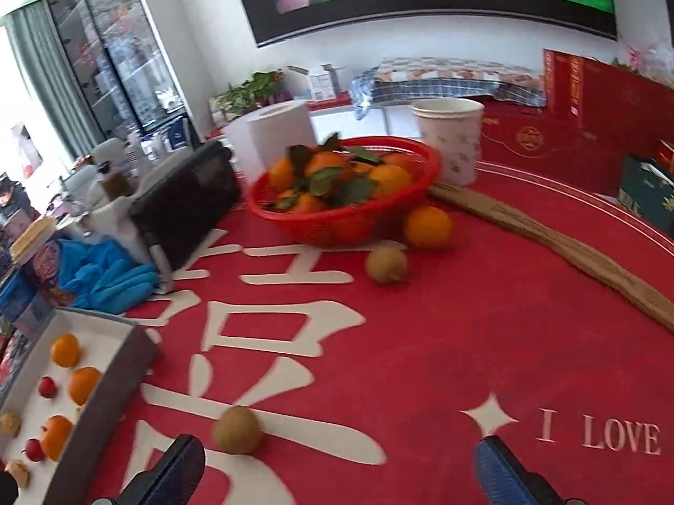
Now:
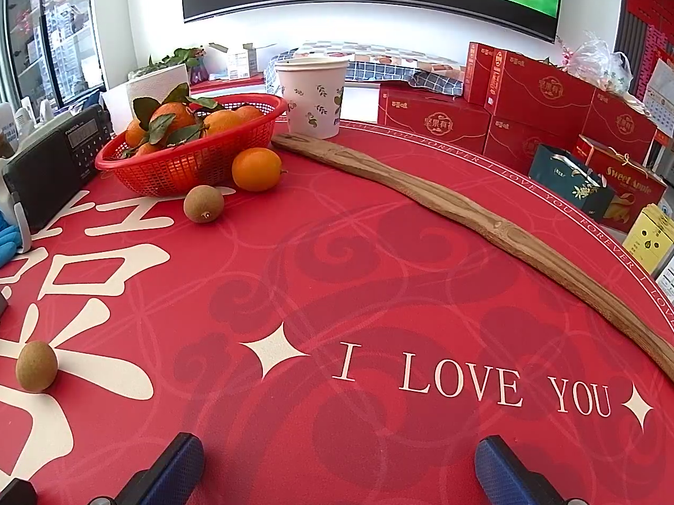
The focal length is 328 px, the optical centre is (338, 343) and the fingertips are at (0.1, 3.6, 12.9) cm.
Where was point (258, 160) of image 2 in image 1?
[435, 220]
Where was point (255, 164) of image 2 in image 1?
[432, 224]
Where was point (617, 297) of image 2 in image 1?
out of view
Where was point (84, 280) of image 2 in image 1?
[263, 335]
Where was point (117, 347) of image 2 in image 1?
[331, 412]
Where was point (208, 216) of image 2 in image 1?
[398, 279]
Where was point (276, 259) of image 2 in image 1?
[475, 327]
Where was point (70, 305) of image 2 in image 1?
[253, 361]
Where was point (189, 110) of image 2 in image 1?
[347, 160]
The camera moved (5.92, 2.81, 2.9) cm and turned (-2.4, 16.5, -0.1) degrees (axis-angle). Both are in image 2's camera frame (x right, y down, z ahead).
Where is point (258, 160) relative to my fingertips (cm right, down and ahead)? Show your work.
Same point in image 1: (435, 220)
Lens distortion: too large to triangulate
Depth ≈ 19.3 cm
Right of the camera ≈ -5.4 cm
Down from the camera ≈ -12.4 cm
From the fingertips = (right, down, depth) - fingertips = (-5.4, -12.4, 19.3) - (0.1, 3.6, 12.9) = (-5.5, -16.0, 6.4) cm
Between the fingers? no
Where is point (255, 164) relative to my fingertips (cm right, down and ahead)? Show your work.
Same point in image 1: (432, 224)
Lens distortion: too large to triangulate
Depth ≈ 19.3 cm
Right of the camera ≈ -5.6 cm
Down from the camera ≈ -12.1 cm
From the fingertips = (right, down, depth) - fingertips = (-5.6, -12.1, 19.3) - (0.1, 3.6, 12.9) = (-5.7, -15.7, 6.4) cm
Between the fingers? no
